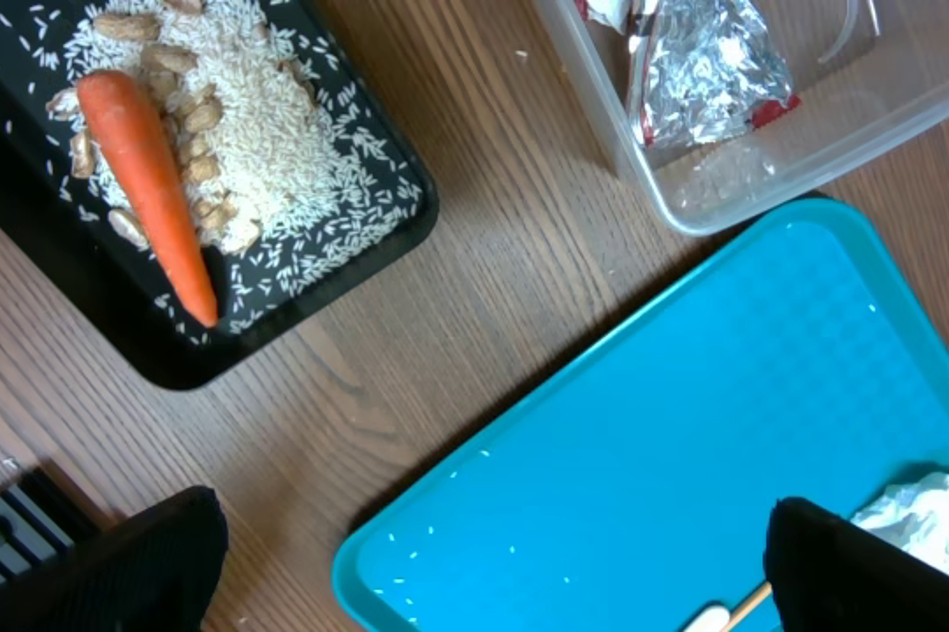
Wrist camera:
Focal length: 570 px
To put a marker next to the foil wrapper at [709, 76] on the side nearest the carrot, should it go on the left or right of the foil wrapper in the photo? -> Left
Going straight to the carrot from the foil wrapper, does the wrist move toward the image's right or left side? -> Left
